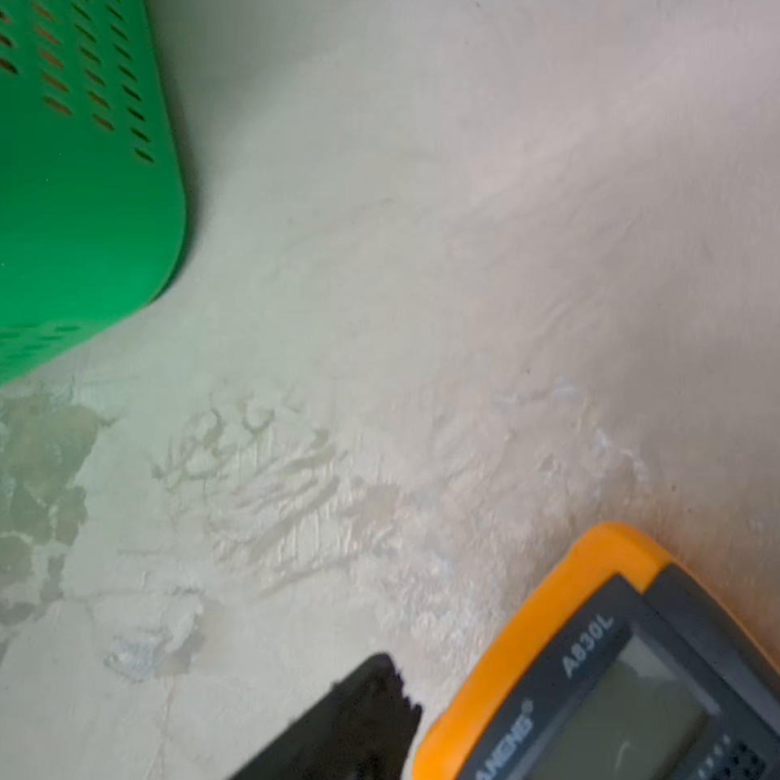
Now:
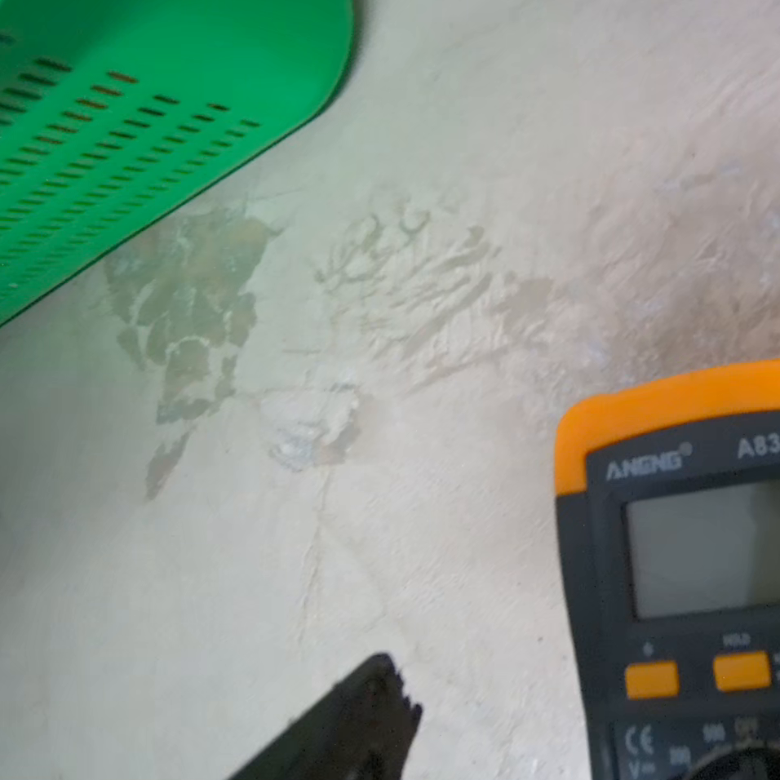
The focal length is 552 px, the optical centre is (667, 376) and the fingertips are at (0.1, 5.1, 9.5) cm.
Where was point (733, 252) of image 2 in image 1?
[568, 467]
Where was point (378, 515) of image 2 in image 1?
[228, 728]
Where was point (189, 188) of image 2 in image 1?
[2, 379]
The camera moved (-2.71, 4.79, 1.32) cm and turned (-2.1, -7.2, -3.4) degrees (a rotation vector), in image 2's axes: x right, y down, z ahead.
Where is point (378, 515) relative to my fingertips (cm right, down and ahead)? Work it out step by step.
Match in image 1: (228, 728)
Lens distortion: small, but non-square pixels can throw off triangulation
Estimated depth ≈ 18.4 cm
Right of the camera ≈ -9.6 cm
Down from the camera ≈ 4.3 cm
From the fingertips = (right, down, depth) − fingertips = (-9.6, 4.3, 18.4) − (0.1, 5.1, 9.5) = (-9.7, -0.8, 8.9) cm
Between the fingers? no
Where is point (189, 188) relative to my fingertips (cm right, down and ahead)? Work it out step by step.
Match in image 1: (2, 379)
Lens distortion: small, but non-square pixels can throw off triangulation
Estimated depth ≈ 21.4 cm
Right of the camera ≈ -18.6 cm
Down from the camera ≈ -6.8 cm
From the fingertips = (right, down, depth) − fingertips = (-18.6, -6.8, 21.4) − (0.1, 5.1, 9.5) = (-18.7, -11.9, 11.9) cm
Between the fingers? no
